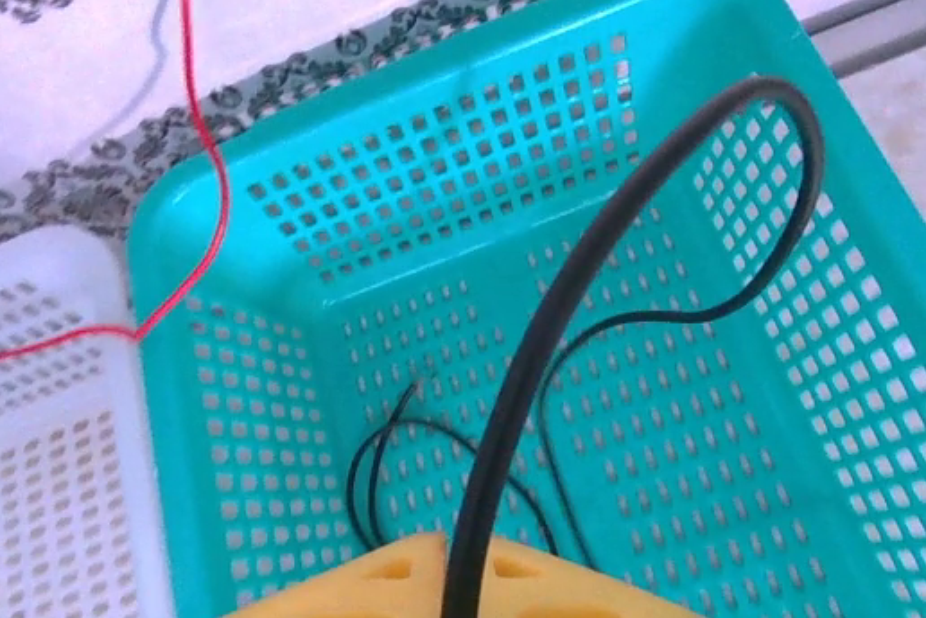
**Question:** Turning the camera which way, right or left, would fail to move the white basket @ x=9, y=475 toward the centre of the frame?
**Answer:** Right

**Question:** Which side, left or right, should the arm veer to avoid clipping the teal basket @ x=786, y=466?
**Answer:** Left

